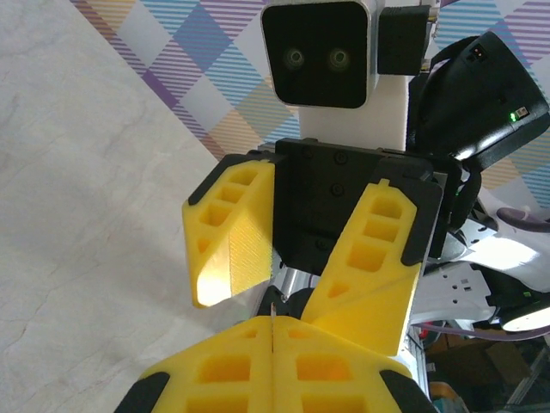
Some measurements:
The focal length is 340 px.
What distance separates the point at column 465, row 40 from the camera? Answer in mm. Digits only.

190

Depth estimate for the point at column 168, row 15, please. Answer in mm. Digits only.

630

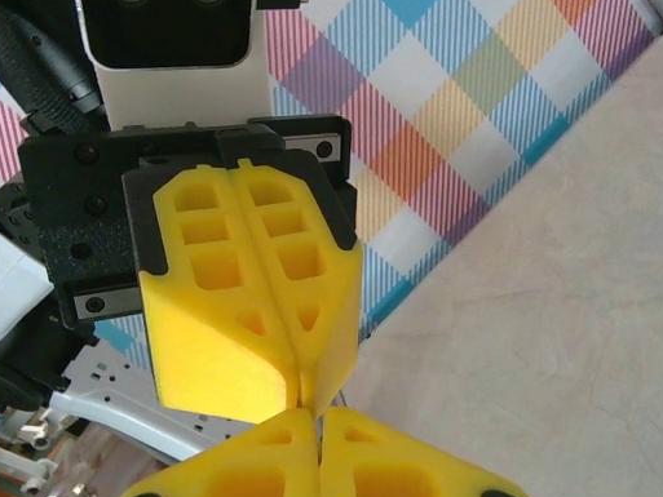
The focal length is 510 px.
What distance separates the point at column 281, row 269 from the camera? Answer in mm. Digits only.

108

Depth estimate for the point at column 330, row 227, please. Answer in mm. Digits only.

120

